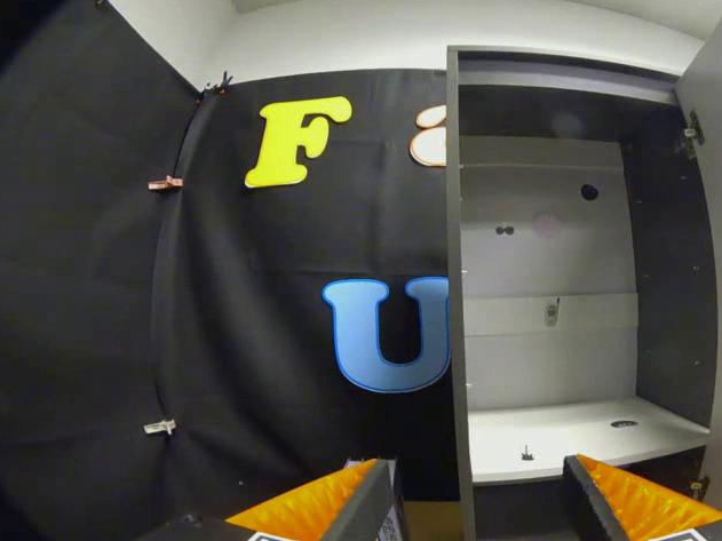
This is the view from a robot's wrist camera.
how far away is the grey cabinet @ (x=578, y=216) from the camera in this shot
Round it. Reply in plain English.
63 centimetres.
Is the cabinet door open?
Yes, the cabinet door is open.
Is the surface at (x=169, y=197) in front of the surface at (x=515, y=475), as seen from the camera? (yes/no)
No.
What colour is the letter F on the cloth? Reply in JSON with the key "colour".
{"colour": "yellow"}
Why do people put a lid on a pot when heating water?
A lid keeps the heat in, so the water boils sooner.
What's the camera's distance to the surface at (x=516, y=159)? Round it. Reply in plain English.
Close to 67 centimetres.
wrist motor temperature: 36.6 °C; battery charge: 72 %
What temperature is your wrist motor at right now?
36.6 °C
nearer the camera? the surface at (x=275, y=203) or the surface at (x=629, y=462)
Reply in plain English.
Going with the surface at (x=629, y=462).
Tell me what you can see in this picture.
I see an open, nearly empty cabinet beside black cloth with large colourful letters on it, and my two orange-padded gripper fingers at the bottom.
